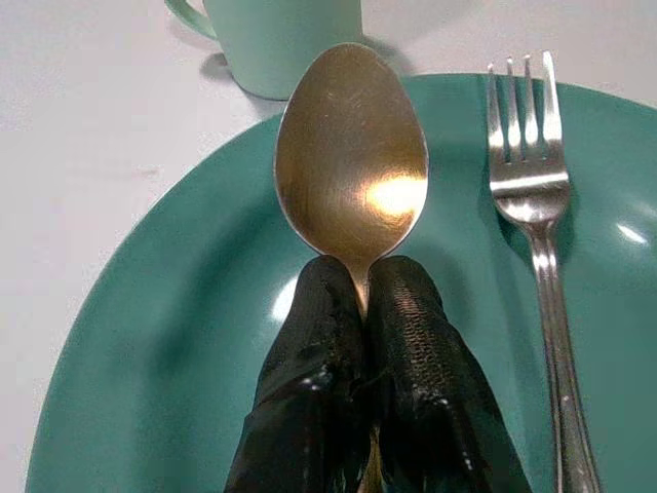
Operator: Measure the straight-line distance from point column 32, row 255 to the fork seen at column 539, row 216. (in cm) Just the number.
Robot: 19.8
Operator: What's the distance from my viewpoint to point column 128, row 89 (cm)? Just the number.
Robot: 23.1
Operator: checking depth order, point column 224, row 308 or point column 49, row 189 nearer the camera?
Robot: point column 224, row 308
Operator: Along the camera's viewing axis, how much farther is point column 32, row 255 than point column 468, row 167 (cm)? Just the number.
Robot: 3.5
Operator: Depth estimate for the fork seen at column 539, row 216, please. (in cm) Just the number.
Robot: 12.5
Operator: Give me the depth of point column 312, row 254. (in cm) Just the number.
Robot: 14.3
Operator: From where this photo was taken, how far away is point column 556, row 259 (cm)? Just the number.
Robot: 12.1
